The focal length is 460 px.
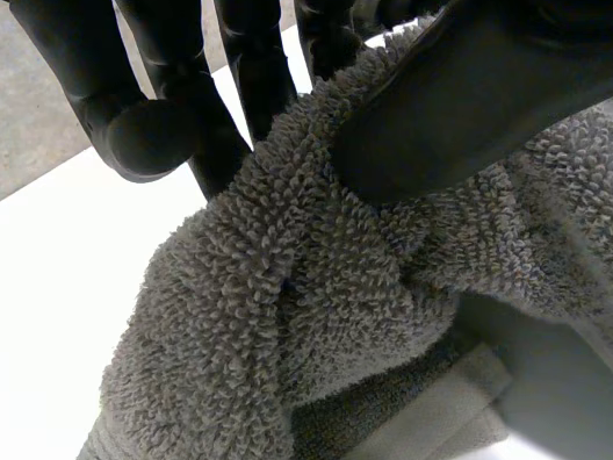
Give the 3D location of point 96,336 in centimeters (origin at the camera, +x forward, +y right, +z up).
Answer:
(44.0, -20.3, -10.3)

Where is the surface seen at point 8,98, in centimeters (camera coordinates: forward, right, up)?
(64.6, -42.6, 18.9)

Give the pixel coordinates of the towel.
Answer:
(308, 328)

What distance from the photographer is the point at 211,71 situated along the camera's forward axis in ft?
2.70

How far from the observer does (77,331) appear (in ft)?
1.47

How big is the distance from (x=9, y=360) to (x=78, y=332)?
65mm

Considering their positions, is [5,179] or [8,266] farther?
[5,179]

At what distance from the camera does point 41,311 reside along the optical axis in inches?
18.72

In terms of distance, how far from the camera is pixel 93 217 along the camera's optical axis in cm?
58.4

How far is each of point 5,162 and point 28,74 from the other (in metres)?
0.13

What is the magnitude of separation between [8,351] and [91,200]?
0.768 feet

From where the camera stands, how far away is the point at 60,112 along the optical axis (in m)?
0.69

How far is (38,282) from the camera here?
511 mm

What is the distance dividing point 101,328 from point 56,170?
0.36 metres

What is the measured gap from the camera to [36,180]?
0.69 metres

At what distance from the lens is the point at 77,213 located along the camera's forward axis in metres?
0.60
